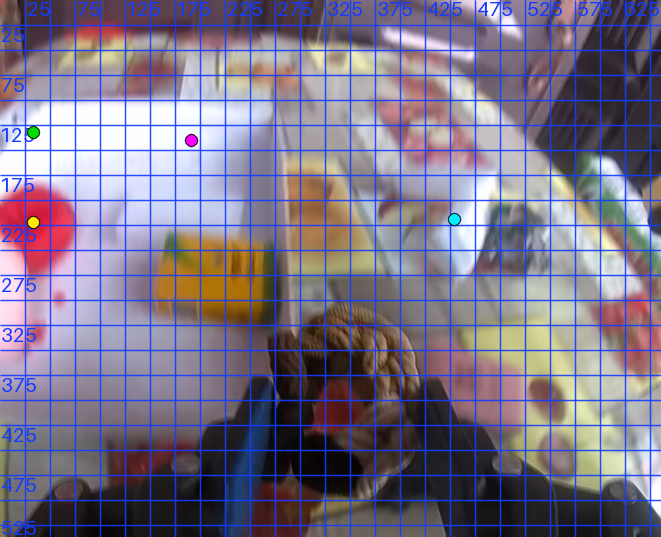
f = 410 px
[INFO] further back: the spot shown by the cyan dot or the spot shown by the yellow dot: spot shown by the cyan dot
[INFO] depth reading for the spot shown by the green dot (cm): 29.8
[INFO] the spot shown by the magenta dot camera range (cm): 37.2
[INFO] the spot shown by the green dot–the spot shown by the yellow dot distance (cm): 16.5
